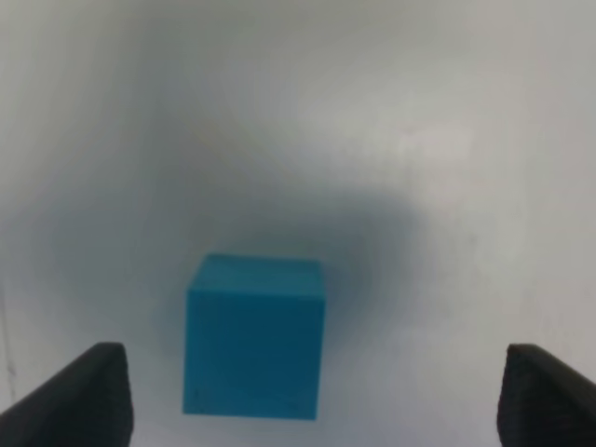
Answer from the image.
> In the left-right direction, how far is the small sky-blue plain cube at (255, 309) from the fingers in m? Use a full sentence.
With respect to the gripper tips, the lateral displacement of the small sky-blue plain cube at (255, 309) is 0.017 metres to the left.
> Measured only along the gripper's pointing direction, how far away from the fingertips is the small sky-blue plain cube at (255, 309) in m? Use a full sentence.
Moving straight along its axis, the tool tip reaches the level of the small sky-blue plain cube at (255, 309) after 0.040 metres.
